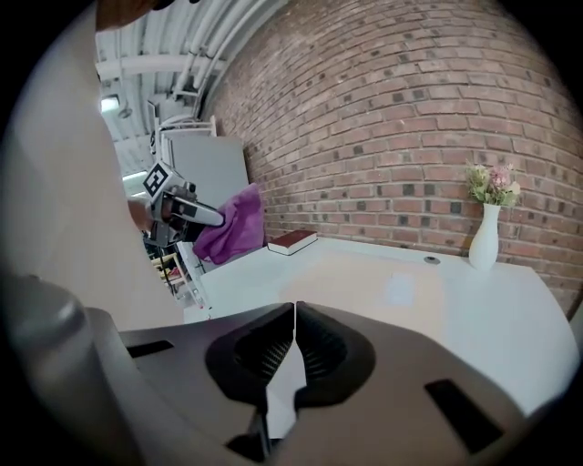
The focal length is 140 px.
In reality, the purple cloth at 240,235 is 9.5 cm wide.
